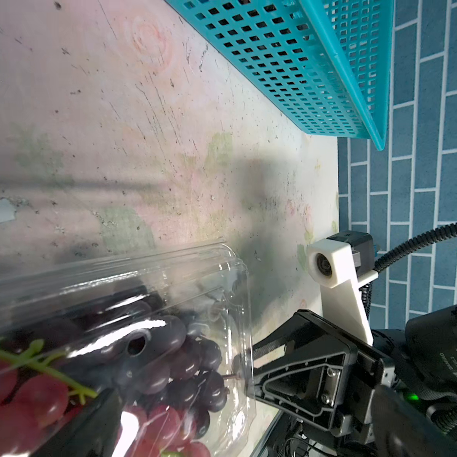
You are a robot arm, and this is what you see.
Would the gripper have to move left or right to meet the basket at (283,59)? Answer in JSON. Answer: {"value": "right"}
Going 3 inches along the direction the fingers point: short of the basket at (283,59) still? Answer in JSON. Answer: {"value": true}
